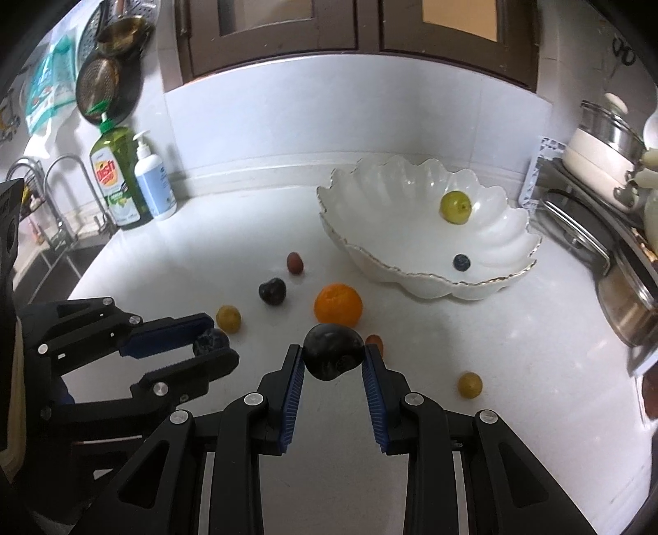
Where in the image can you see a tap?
[62,234]

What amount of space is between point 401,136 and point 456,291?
0.326 meters

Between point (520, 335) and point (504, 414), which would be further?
point (520, 335)

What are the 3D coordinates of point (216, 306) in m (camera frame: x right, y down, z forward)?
(-0.131, 0.027, 0.265)

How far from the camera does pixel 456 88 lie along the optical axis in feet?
0.989

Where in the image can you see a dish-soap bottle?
(117, 181)

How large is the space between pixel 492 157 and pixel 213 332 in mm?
541

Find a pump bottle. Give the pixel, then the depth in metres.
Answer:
(151,181), 0.355 metres

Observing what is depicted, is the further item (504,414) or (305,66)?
(305,66)

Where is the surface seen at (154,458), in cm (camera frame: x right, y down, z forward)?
(-5.2, 5.1, 4.6)

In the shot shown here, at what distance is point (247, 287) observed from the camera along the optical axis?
0.927ft

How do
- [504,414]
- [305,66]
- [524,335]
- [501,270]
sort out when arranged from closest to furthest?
[504,414]
[524,335]
[501,270]
[305,66]

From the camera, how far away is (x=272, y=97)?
34.1cm

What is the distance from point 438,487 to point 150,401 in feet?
0.344

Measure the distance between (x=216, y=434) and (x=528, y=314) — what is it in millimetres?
321

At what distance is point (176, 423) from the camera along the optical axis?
0.196 ft

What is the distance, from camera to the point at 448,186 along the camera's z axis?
356 millimetres

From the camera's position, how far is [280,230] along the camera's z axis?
0.357 metres

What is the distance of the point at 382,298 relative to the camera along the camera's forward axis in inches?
10.42

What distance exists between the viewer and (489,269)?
0.860 feet
